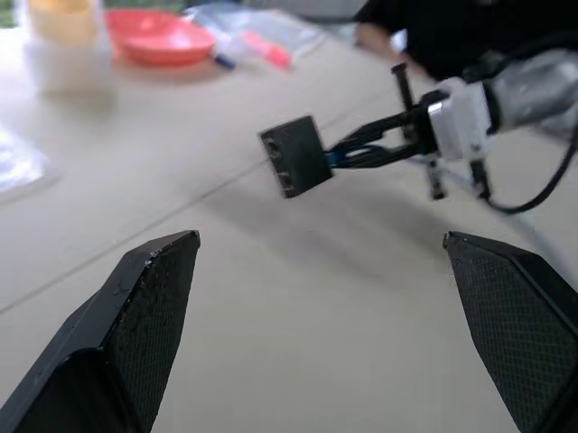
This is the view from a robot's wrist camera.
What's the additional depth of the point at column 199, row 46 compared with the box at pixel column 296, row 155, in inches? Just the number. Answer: 7.0
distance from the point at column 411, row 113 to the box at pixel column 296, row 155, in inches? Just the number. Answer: 3.9
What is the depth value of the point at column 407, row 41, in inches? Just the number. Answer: 34.3
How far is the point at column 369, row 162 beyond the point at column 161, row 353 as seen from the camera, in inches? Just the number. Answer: 9.2
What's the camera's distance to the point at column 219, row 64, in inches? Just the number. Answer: 20.1
